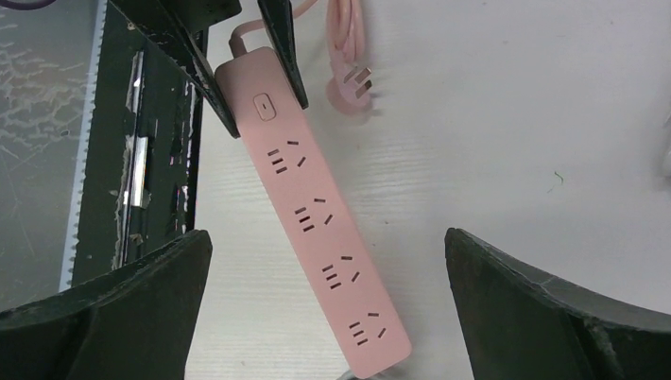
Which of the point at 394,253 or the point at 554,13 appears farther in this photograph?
the point at 554,13

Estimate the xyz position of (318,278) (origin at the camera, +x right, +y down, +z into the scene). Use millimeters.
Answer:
(-11, 57, 262)

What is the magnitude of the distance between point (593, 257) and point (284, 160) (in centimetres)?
23.3

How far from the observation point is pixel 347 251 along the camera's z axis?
0.867 feet

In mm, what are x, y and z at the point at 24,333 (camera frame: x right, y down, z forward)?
(-46, 21, 59)

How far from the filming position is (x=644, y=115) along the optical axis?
1.031 feet

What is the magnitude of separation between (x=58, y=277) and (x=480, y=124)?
405 mm

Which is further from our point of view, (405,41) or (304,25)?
(304,25)

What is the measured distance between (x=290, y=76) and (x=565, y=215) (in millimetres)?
227

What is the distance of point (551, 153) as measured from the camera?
32.1cm

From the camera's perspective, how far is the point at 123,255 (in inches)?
14.50

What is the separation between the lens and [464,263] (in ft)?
0.42

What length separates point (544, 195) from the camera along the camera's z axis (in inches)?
12.37

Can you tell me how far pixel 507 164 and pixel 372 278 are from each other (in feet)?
0.49

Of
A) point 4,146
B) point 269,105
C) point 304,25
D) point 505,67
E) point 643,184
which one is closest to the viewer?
point 269,105

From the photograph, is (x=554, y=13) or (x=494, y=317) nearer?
(x=494, y=317)

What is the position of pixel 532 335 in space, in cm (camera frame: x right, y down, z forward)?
(4.1, 3.0, 8.5)

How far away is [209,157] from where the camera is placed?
379 mm

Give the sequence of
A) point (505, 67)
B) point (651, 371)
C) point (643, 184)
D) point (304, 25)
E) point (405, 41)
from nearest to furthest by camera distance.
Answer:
point (651, 371), point (643, 184), point (505, 67), point (405, 41), point (304, 25)

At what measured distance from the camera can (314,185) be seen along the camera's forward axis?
264 mm

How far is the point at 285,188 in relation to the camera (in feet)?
0.86

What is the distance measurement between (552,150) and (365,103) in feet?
0.51

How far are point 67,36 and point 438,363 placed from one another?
50.2 centimetres
